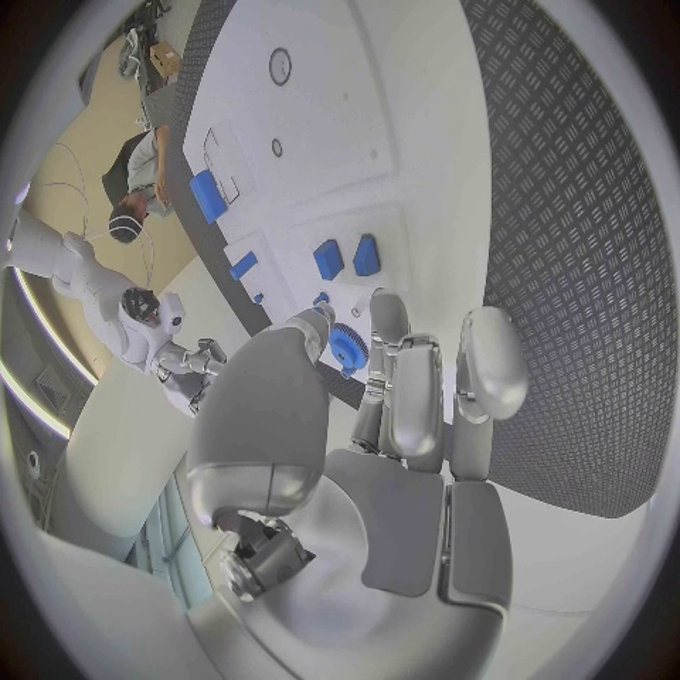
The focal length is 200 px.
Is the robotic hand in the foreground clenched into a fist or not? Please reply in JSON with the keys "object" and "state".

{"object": "robotic hand in the foreground", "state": "not clenched into a fist; fingers extended forward"}

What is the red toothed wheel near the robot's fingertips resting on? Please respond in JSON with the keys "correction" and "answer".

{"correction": "The toothed wheel is blue, not red.", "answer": "It appears to be on the table."}

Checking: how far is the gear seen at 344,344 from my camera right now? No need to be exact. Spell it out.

Nine inches

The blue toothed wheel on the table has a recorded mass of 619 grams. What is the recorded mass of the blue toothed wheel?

The recorded mass of the blue toothed wheel is 619 grams.

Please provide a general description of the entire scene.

A grey robotic hand reaches towards a white table on which several blue parts are placed, as seen through a wide-angle lens. Another robotic arm and hand are visible on the left. A person with dark hair is beside the table in the background.

